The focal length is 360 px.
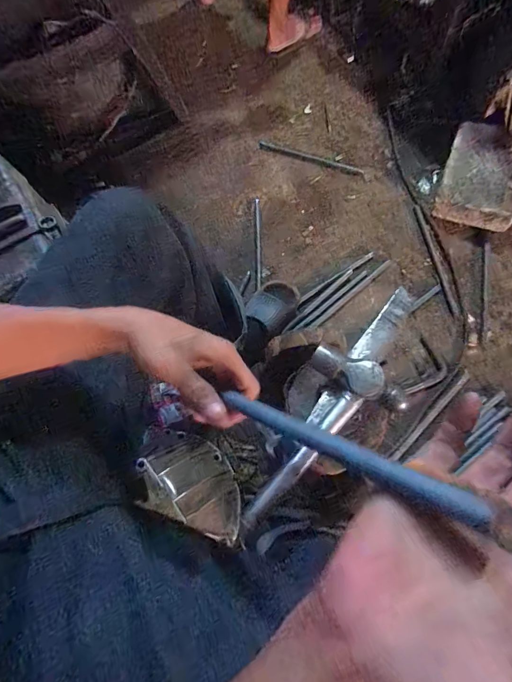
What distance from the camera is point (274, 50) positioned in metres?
1.201

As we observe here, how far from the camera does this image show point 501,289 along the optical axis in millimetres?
898

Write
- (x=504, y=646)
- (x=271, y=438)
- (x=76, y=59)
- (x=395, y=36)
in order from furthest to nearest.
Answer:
(x=395, y=36) → (x=76, y=59) → (x=271, y=438) → (x=504, y=646)

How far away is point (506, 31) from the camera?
34.89 inches

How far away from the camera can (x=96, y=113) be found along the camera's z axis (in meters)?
1.109

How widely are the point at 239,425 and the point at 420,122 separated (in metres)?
1.050

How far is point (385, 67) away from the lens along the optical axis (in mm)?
1109

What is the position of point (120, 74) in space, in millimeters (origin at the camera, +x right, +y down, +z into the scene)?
(-394, -777, 1028)

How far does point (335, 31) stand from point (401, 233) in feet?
2.566

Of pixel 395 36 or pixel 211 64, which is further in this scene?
pixel 211 64

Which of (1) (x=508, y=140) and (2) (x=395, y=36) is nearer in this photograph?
(1) (x=508, y=140)

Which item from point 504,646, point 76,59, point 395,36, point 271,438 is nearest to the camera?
point 504,646

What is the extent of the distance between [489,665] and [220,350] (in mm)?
248

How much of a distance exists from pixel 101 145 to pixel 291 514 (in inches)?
45.58

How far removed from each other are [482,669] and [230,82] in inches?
59.44

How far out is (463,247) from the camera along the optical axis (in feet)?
3.090

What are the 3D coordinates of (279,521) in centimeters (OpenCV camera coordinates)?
(2.9, 20.7, 42.9)

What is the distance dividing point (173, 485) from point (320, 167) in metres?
0.951

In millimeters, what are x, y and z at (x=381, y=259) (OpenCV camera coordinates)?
(340, -220, 948)

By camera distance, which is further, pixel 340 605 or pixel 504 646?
pixel 340 605

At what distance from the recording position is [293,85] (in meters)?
1.189

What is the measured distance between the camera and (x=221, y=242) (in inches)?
39.91

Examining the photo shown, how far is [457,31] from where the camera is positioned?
3.168 ft
